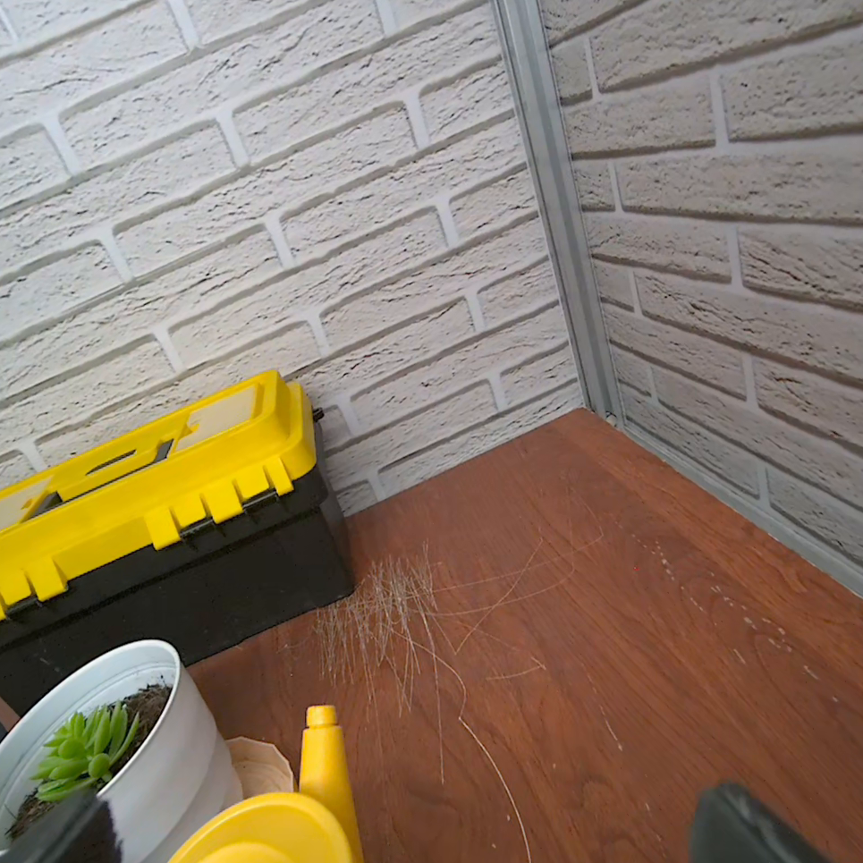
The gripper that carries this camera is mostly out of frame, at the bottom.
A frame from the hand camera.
[request] Distance of the white pot at (172, 790) from the gripper fingertips? In millimetres, please. Roughly is fine. Use a full sentence.
[reply] Distance from the claw tips to the white pot at (172, 790) is estimated at 268 mm.
[request] Give me the fingertip distance to the dark soil at (142, 704). In millimetres, please. Roughly is fine. Use a full sentence.
[reply] The straight-line distance between the gripper tips and the dark soil at (142, 704) is 347 mm.
